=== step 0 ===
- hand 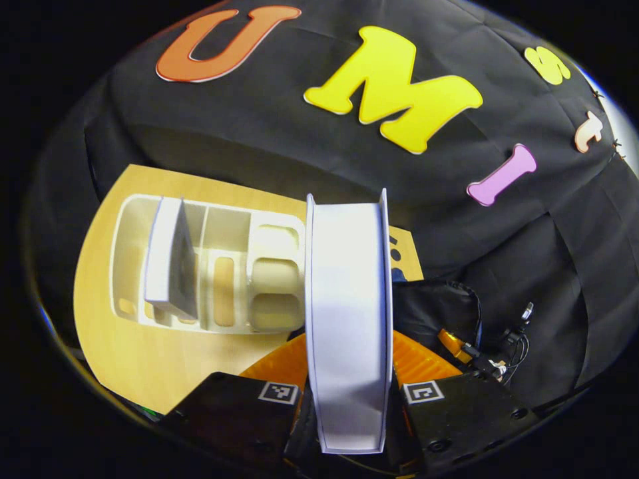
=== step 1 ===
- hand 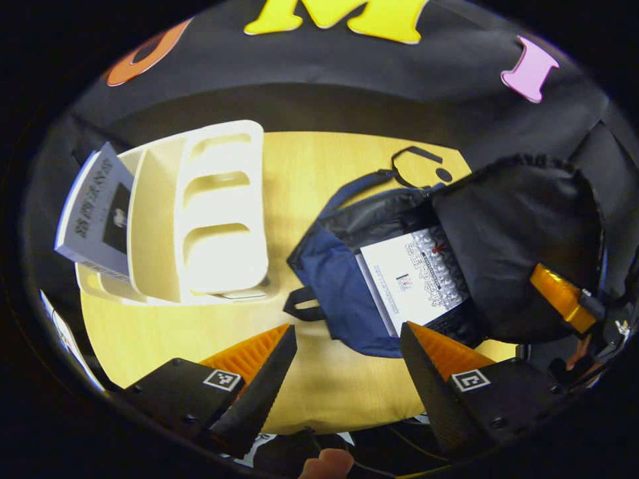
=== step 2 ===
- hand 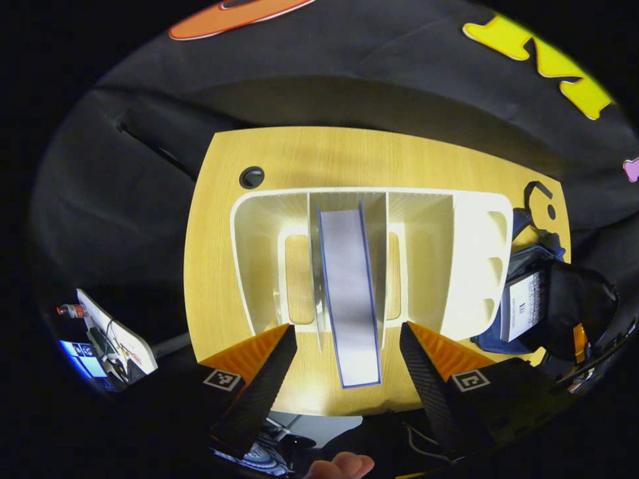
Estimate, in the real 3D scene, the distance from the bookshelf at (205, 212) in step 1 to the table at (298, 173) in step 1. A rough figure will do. Approx. 28 cm.
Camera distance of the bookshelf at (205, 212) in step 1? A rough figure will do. Approx. 20 cm.
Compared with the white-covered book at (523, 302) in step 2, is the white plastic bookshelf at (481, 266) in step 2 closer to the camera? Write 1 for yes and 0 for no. 1
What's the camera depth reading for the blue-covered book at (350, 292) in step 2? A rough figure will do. Approx. 14 cm.
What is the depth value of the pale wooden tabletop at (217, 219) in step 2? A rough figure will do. Approx. 40 cm.
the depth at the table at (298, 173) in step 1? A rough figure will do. Approx. 44 cm.
